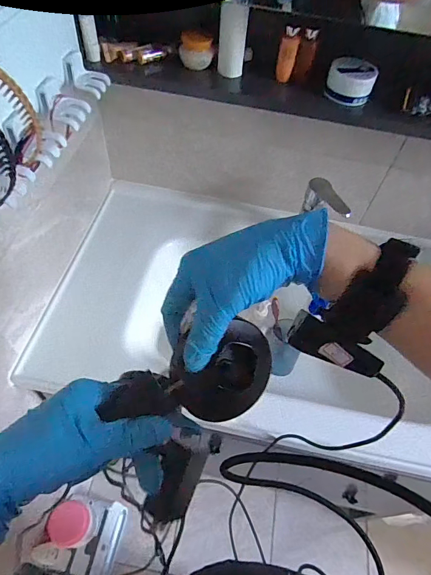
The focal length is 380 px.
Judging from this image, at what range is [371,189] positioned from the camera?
0.793 metres

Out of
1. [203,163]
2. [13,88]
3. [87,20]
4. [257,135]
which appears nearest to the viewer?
[13,88]

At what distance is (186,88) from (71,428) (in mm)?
546

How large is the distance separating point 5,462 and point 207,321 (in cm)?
15.9

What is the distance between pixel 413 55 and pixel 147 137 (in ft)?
1.684

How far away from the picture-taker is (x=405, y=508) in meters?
1.066

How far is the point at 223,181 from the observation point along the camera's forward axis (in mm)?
855

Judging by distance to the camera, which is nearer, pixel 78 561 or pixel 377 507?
pixel 78 561

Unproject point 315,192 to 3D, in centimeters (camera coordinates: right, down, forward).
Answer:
(19.3, -18.3, 72.6)

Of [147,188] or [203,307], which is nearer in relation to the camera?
[203,307]

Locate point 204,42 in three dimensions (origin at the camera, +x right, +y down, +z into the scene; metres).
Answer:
(-0.017, -0.367, 0.568)

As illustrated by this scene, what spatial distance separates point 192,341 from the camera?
26.8 centimetres

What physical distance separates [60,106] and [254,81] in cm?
31.5

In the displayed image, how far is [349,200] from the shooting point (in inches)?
31.98

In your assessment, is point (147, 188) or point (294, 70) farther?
point (147, 188)

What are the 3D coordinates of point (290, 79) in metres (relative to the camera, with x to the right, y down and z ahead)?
(0.117, -0.324, 0.590)

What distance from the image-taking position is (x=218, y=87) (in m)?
0.620

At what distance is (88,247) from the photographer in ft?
2.625

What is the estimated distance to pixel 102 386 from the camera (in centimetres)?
28.1

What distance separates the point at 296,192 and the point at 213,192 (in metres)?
0.193

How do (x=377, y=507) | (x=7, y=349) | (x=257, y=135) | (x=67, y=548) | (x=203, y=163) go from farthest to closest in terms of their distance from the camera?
(x=377, y=507)
(x=67, y=548)
(x=203, y=163)
(x=257, y=135)
(x=7, y=349)

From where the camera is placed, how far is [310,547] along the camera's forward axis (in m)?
1.156

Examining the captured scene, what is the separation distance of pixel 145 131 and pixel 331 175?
0.400 m
